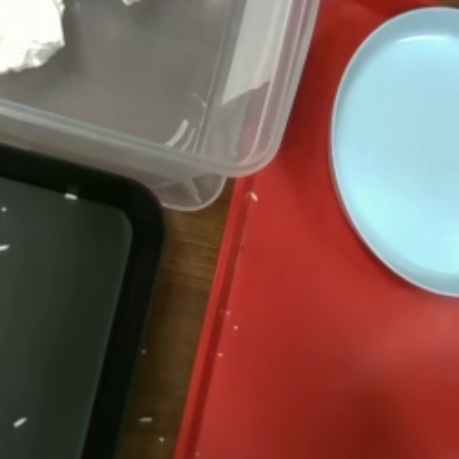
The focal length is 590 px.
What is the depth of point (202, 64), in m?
0.344
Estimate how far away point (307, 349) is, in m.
0.348
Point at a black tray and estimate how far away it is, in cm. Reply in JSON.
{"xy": [20, 320], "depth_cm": 30.3}
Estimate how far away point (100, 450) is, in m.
0.300
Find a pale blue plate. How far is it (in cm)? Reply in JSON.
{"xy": [452, 153], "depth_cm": 39.0}
